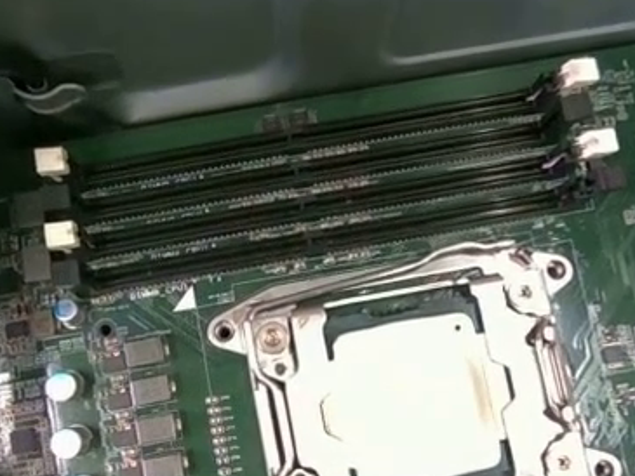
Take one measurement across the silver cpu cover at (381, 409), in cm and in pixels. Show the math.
Actual span ≈ 8.3 cm
Edge pixels: (264, 436), (567, 367)
Span in pixels = sqrt((567 - 264)^2 + (436 - 367)^2) = 311 px
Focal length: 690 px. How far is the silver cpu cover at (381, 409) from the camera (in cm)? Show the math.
Distance from the camera = focal length * actual span / span in pixels = 690 * 8.3 / 311 = 18.4 cm
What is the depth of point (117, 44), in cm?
16.5
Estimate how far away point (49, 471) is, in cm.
18.4
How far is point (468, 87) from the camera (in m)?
0.199
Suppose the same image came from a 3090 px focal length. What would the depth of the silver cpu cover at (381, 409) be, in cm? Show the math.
Distance from the camera = focal length * actual span / span in pixels = 3090 * 8.3 / 311 = 82.5 cm
